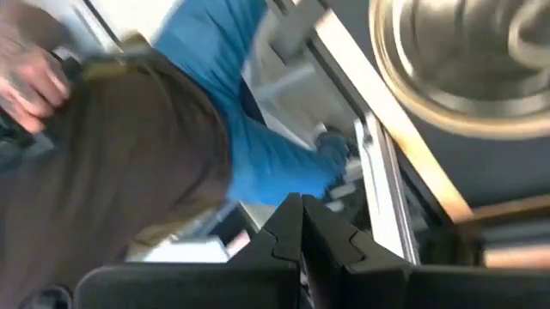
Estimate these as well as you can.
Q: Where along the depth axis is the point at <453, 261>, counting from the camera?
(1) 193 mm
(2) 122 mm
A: 1
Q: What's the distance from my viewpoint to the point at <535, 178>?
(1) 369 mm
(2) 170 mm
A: 2
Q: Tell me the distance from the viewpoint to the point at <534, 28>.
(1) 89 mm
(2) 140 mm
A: 2
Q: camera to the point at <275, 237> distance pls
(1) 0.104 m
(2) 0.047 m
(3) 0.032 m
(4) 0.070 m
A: 4
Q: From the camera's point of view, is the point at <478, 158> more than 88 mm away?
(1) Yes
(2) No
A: 1
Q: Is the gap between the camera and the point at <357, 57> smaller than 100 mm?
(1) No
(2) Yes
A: 1
